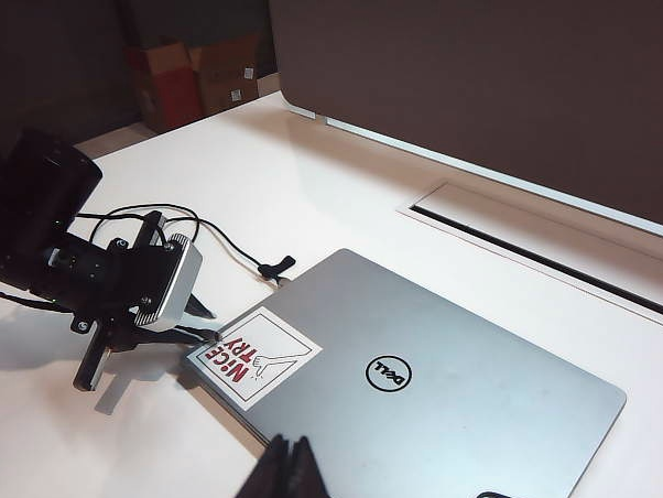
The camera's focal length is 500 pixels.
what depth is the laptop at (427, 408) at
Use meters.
0.411 metres
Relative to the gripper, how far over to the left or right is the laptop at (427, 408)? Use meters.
0.076 metres to the right
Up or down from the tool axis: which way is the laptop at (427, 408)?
down
